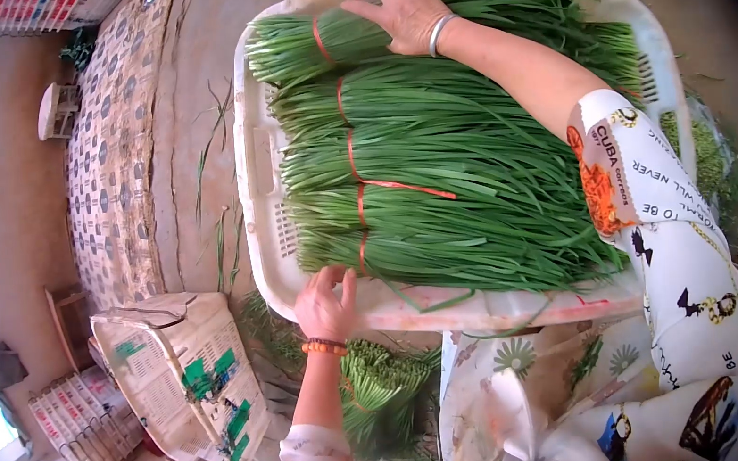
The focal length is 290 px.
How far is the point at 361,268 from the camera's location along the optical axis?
1.429 ft

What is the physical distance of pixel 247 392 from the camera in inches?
33.76

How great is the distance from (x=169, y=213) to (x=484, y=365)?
1089mm

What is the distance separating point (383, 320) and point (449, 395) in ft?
0.552

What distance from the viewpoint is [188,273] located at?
93.3 centimetres

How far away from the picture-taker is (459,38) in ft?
0.720

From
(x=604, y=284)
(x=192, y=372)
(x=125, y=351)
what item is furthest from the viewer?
(x=125, y=351)

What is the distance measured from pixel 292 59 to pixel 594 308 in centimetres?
50.6

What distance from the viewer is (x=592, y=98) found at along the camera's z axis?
0.441 ft

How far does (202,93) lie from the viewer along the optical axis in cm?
78.0

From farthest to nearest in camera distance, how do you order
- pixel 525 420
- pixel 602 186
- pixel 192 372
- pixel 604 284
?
pixel 192 372 > pixel 604 284 > pixel 525 420 > pixel 602 186

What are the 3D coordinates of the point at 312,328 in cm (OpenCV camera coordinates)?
(-7.2, 12.6, 35.2)

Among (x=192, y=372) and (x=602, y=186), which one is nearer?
(x=602, y=186)

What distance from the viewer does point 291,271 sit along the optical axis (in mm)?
444

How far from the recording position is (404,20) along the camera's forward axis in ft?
0.802

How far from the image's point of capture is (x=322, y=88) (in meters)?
0.385

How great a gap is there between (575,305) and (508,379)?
0.472ft

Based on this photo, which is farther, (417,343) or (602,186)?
(417,343)

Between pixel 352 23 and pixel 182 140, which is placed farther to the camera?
pixel 182 140

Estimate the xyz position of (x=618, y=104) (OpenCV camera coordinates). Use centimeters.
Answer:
(16.5, -8.5, 12.3)

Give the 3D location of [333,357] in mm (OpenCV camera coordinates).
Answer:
(-42, 152, 323)

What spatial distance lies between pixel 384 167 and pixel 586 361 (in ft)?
1.564

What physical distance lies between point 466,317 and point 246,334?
0.851 m
